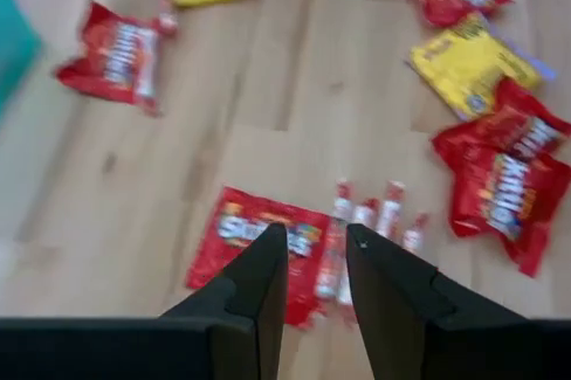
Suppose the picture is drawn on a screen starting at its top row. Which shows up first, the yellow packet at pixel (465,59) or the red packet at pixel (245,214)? The yellow packet.
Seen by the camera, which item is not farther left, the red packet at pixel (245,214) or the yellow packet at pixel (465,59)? The yellow packet.
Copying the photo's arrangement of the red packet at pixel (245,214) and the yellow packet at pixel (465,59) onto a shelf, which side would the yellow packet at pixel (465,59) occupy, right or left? Right.
